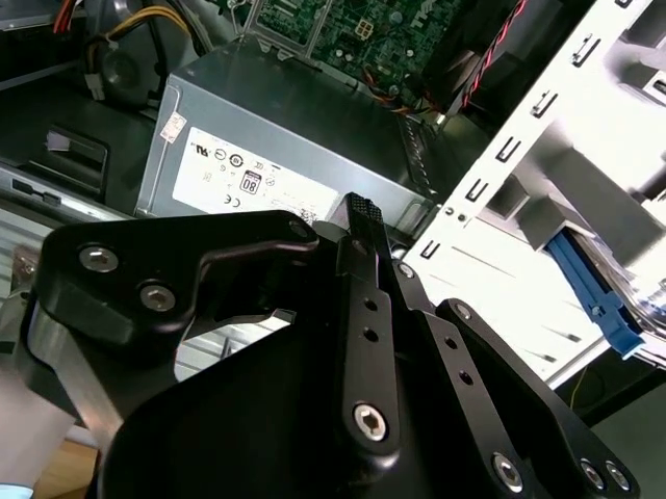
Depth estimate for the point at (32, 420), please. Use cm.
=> around 37.7 cm
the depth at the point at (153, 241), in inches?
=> around 3.3 in
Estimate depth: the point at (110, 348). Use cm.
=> around 6.8 cm
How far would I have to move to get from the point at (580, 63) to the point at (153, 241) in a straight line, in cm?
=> around 16.5 cm
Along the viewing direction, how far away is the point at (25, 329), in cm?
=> around 7.7 cm
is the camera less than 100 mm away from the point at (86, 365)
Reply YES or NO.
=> YES
